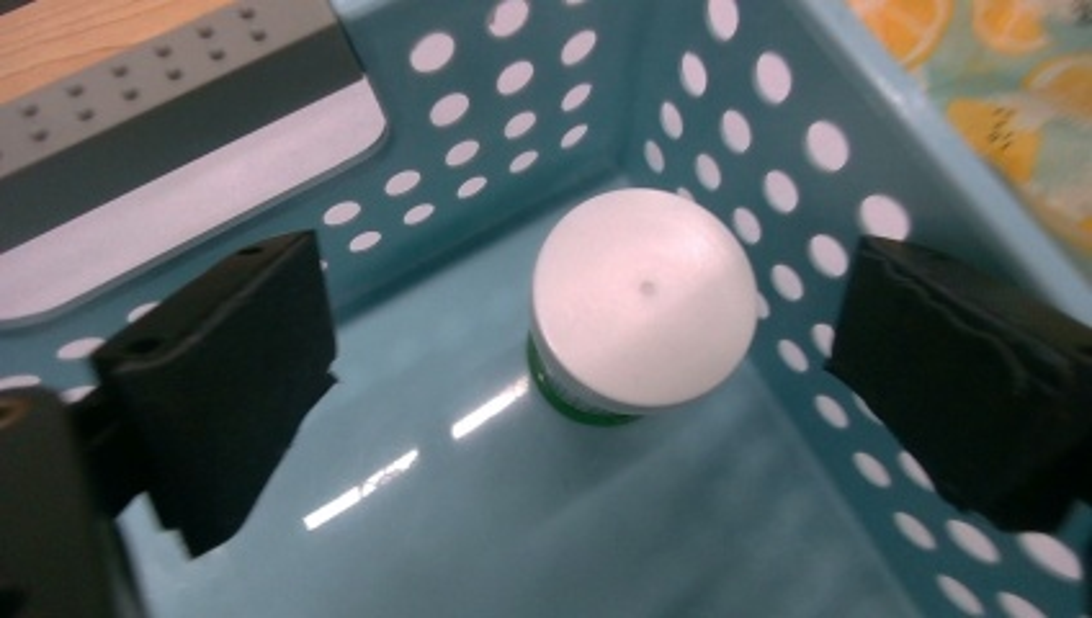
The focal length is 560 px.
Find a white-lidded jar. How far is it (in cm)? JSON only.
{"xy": [640, 302], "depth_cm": 9.8}
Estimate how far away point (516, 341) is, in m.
0.151
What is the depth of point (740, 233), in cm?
12.6
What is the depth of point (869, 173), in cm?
8.8
